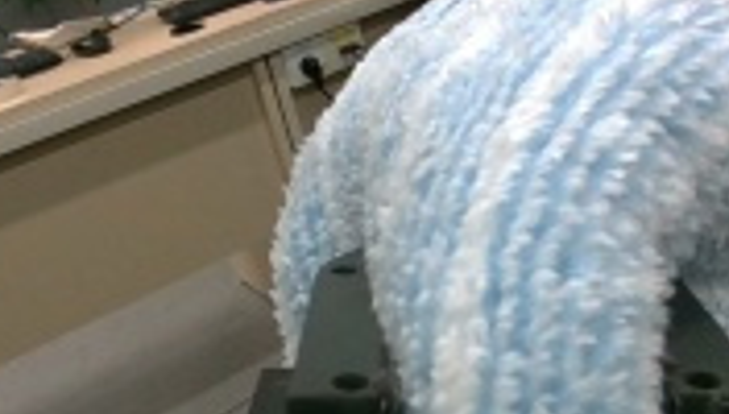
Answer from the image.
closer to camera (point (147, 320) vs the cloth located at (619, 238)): cloth located at (619, 238)
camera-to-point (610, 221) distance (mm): 80
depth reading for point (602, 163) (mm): 82
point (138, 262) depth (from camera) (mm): 1691
